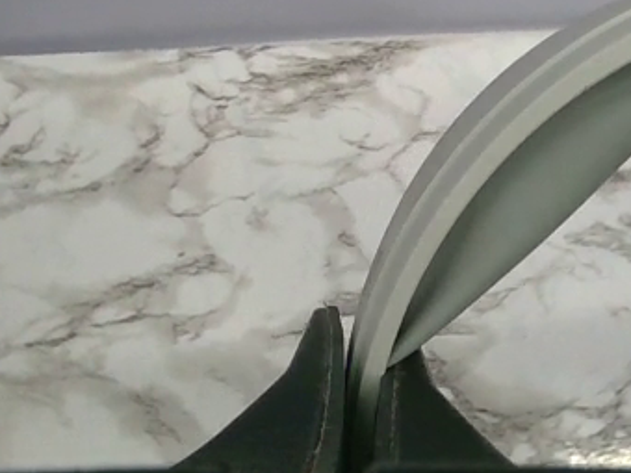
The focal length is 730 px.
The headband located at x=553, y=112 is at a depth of 105mm.
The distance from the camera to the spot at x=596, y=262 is 468mm.
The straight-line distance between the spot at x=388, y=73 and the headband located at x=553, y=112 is 436mm.
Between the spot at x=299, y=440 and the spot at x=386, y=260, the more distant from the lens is the spot at x=386, y=260.
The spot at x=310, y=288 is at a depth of 475mm.
